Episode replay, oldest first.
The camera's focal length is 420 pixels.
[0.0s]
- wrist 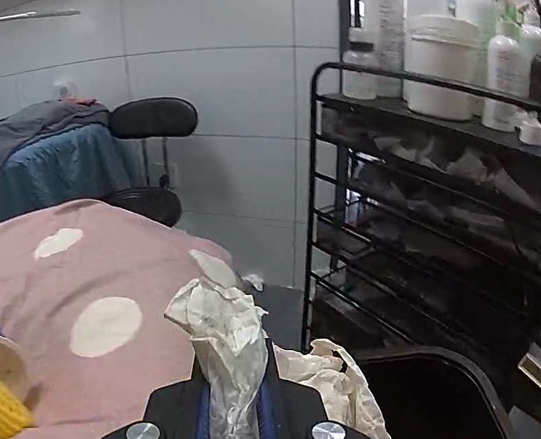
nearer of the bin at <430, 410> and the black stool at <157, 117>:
bin
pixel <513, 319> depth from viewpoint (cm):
53.6
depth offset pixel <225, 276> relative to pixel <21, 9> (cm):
-82.0
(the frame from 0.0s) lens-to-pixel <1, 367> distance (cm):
27.8
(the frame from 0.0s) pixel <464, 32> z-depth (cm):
52.3
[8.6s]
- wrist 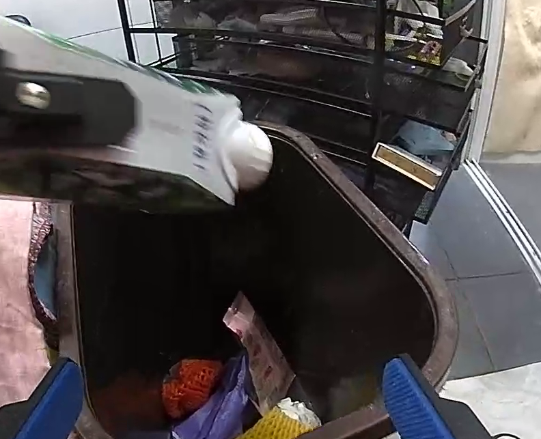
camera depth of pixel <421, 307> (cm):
22.6
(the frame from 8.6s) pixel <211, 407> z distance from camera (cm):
41.9
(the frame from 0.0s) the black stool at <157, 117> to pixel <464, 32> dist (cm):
99.0
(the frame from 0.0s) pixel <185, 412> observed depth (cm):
8.4
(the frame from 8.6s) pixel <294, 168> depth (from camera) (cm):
36.1
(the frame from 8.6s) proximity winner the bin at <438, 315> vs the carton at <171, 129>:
carton
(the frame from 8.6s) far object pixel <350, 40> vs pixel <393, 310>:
pixel <350, 40>
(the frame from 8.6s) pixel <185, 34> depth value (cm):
62.9
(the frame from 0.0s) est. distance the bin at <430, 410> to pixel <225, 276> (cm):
28.9
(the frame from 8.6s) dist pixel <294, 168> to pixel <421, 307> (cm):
17.6
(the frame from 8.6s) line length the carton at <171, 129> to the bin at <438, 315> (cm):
16.2
